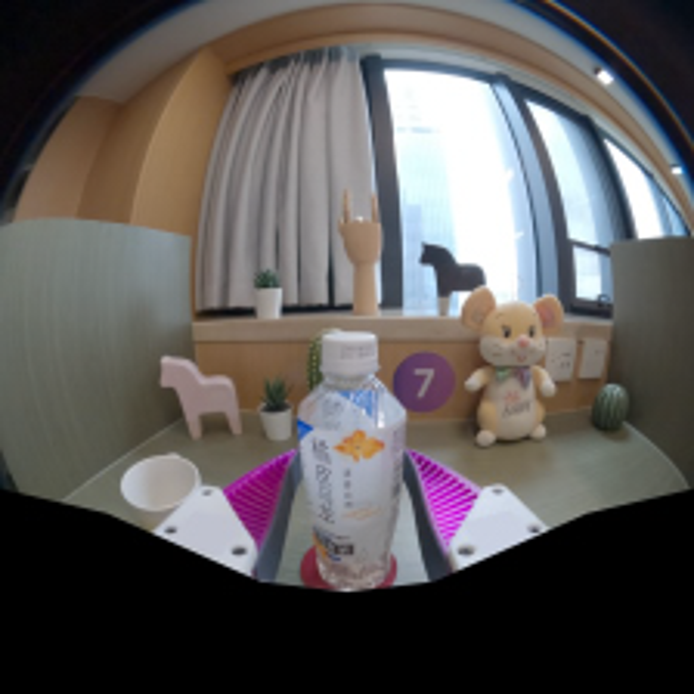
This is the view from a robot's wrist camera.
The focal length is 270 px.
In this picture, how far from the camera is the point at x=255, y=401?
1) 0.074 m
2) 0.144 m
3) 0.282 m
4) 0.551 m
4

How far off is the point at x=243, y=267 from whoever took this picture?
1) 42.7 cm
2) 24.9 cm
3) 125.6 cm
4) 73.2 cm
4

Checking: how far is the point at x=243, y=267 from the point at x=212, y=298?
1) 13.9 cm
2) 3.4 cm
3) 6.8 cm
1

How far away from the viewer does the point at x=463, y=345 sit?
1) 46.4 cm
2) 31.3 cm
1

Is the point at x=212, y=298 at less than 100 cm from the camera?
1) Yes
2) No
1

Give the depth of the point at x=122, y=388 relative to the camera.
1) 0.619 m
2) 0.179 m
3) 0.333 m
3

